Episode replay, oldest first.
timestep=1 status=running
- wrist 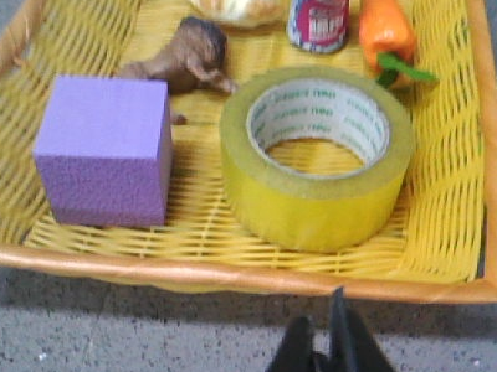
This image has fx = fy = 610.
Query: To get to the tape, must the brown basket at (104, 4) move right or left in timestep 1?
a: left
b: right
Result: b
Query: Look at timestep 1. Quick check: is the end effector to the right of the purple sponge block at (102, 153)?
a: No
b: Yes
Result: b
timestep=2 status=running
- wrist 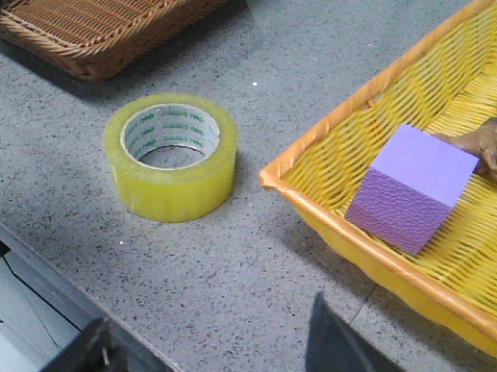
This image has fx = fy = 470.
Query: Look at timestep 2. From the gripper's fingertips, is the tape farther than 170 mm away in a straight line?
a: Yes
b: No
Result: a
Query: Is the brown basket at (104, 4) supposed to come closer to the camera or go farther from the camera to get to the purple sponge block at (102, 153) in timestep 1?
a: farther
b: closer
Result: b
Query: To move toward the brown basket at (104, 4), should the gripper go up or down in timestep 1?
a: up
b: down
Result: a
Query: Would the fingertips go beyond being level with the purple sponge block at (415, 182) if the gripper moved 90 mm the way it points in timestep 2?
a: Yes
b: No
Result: b
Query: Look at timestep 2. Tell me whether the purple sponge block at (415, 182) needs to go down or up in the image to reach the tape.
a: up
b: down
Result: a
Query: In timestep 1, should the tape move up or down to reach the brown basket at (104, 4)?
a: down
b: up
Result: b
